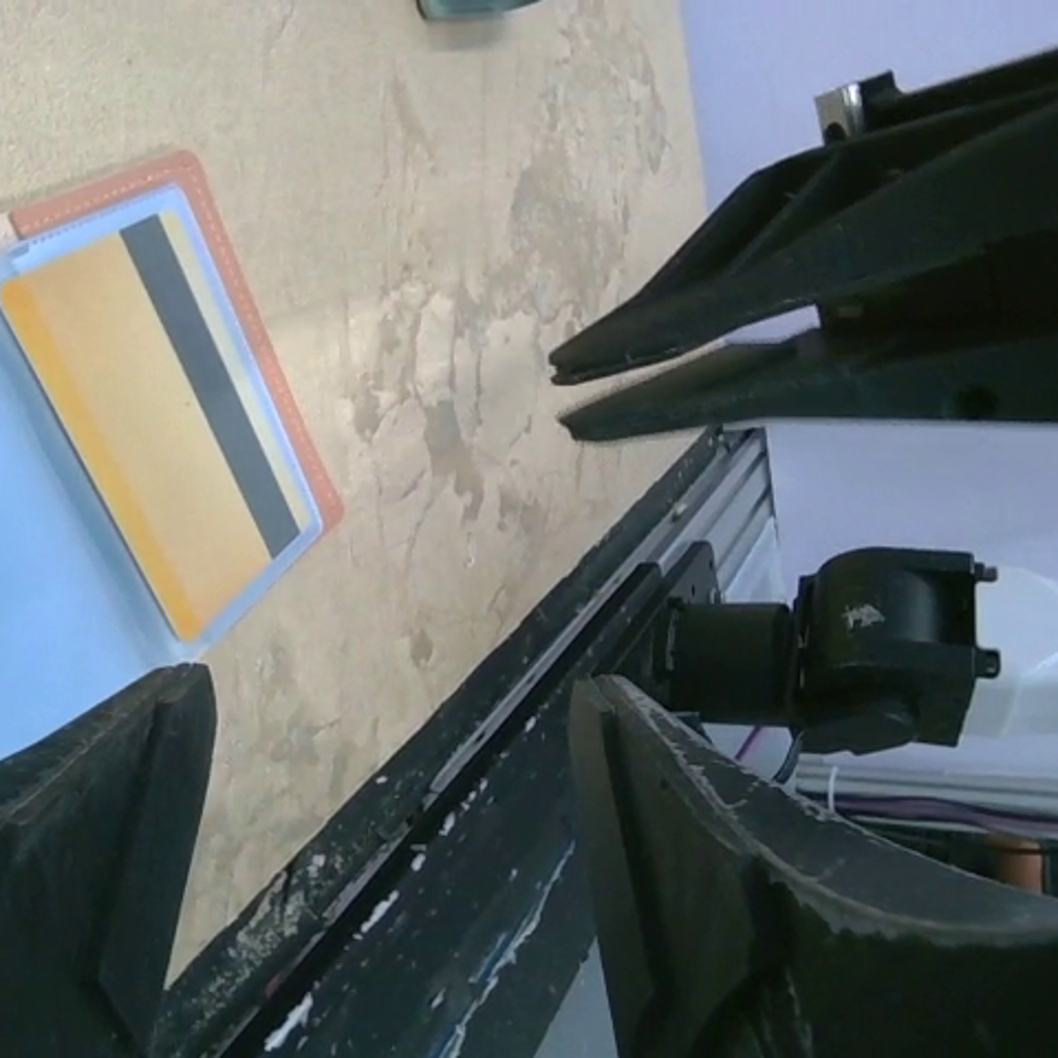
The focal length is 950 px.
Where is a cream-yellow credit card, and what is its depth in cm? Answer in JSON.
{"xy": [135, 353], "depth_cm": 20.7}
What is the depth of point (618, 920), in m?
0.111
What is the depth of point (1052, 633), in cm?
39.4
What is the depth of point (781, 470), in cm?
74.3
